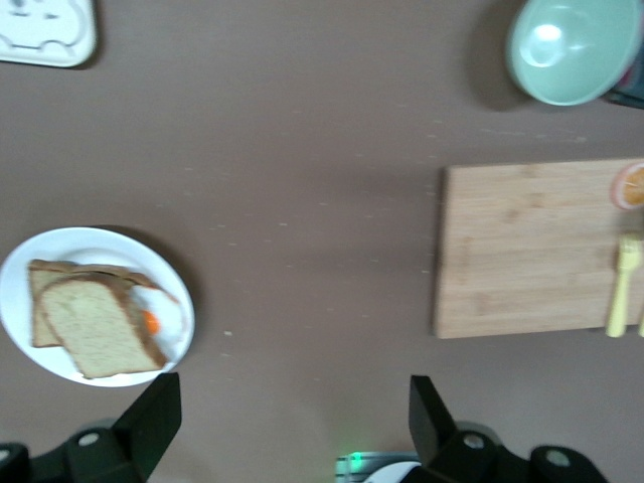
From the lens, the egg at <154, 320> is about 47 centimeters away.
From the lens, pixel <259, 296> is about 51 centimeters away.
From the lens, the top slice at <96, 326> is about 45 centimeters away.
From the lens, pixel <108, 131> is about 42 centimeters away.
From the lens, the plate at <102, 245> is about 45 centimeters away.
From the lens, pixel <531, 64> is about 41 centimeters away.
